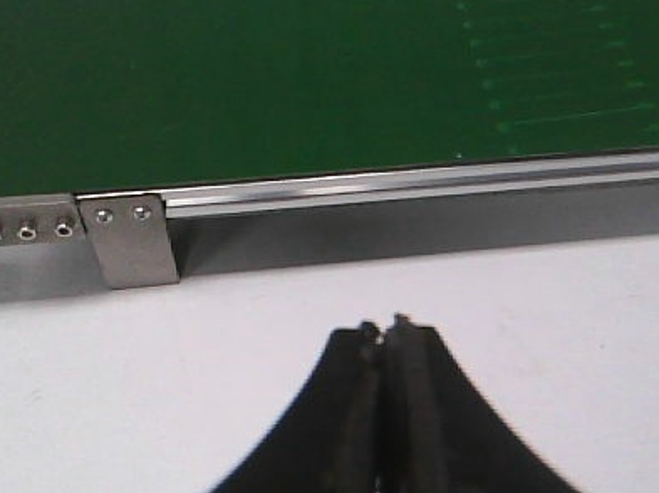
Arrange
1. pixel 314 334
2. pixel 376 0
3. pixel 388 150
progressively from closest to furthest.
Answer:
pixel 388 150 < pixel 314 334 < pixel 376 0

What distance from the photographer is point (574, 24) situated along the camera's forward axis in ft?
1.408

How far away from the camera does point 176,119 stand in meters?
0.384

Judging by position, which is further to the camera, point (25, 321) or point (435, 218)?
point (435, 218)

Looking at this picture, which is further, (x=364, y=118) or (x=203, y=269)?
(x=203, y=269)

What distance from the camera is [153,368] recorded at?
39.3 cm

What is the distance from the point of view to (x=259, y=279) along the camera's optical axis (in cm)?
42.1

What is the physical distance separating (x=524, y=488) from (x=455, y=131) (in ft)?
1.053

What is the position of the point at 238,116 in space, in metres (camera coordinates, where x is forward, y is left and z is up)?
(0.386, 0.042, 0.061)

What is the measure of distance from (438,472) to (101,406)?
1.084 ft

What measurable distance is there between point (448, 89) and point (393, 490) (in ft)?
1.041

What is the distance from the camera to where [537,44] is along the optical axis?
0.419 meters

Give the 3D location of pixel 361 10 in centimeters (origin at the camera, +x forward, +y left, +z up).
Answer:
(43.2, -1.7, 12.5)

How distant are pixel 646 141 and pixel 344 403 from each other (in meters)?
0.333

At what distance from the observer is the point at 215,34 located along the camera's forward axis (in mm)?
418

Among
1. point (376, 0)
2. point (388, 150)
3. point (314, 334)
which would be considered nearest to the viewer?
point (388, 150)

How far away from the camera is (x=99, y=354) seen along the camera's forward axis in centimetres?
39.7

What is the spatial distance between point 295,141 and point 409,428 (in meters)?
0.299

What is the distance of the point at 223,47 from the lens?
0.413m

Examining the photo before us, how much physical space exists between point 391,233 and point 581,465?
5.81 inches

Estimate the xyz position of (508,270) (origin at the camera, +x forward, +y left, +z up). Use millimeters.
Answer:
(426, -93, -13)

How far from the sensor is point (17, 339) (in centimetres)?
40.0

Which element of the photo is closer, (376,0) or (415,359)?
(415,359)
